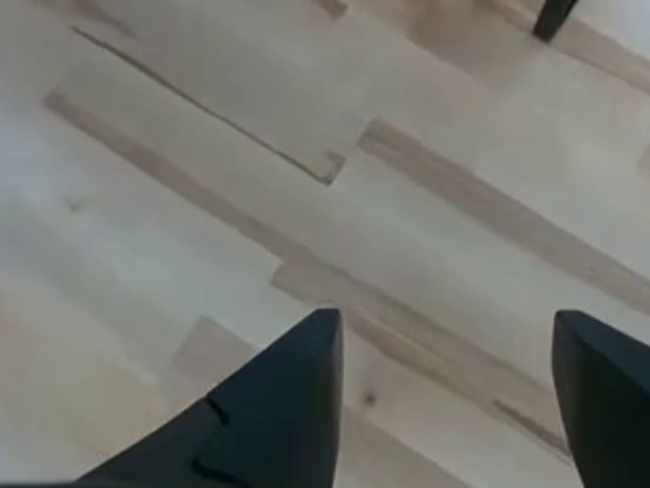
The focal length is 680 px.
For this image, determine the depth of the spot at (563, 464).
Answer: It's roughly 12.6 in from the lens.
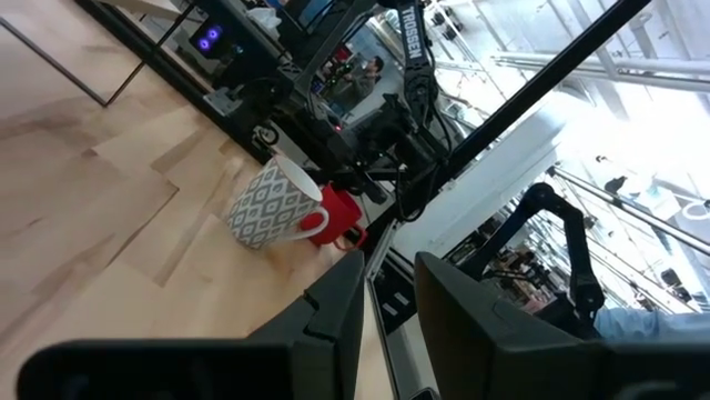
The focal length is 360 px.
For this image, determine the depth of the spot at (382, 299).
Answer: It's roughly 31.3 in from the lens.
